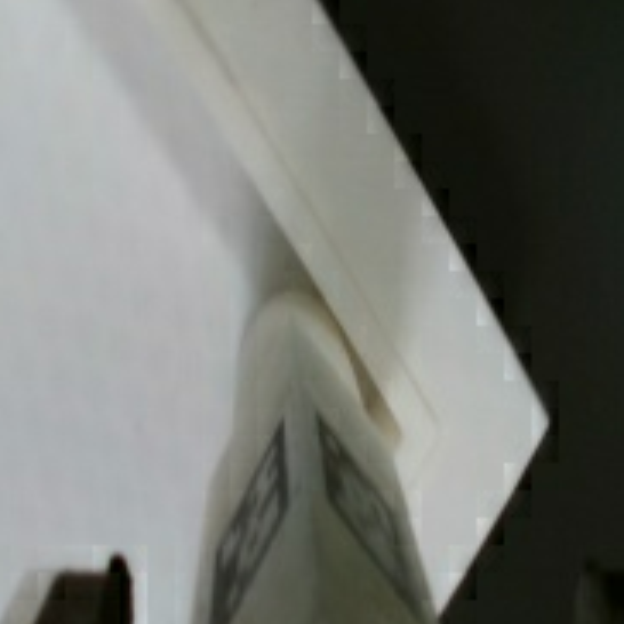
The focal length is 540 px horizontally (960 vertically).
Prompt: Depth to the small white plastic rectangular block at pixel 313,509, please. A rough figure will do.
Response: 8 cm

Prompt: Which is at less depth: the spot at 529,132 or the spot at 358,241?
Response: The spot at 358,241

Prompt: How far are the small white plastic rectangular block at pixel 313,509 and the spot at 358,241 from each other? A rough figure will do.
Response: 6 cm

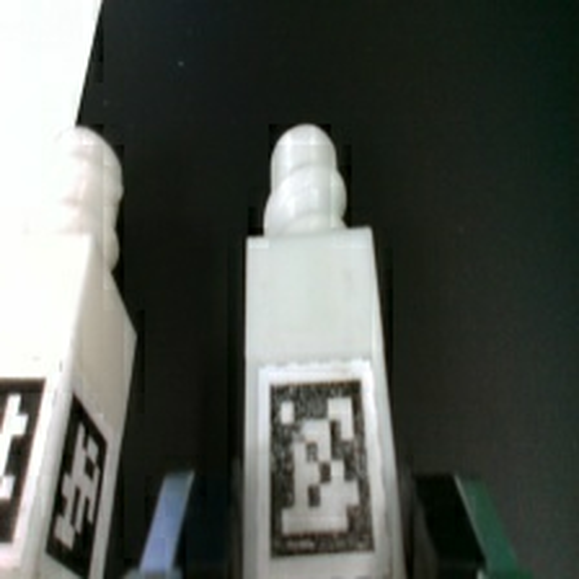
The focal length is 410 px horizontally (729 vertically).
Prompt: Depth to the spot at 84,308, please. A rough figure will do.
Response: 9 cm

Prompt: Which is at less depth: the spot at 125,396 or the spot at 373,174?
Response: The spot at 125,396

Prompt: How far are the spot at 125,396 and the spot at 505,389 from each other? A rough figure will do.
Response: 11 cm

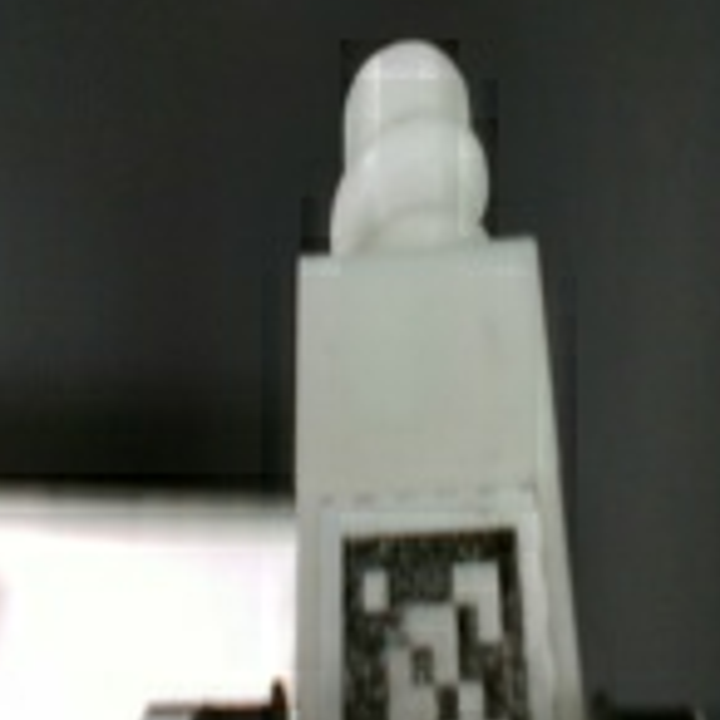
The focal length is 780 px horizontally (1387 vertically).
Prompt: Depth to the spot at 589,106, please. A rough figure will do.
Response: 21 cm

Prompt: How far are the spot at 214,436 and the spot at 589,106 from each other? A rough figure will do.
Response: 11 cm

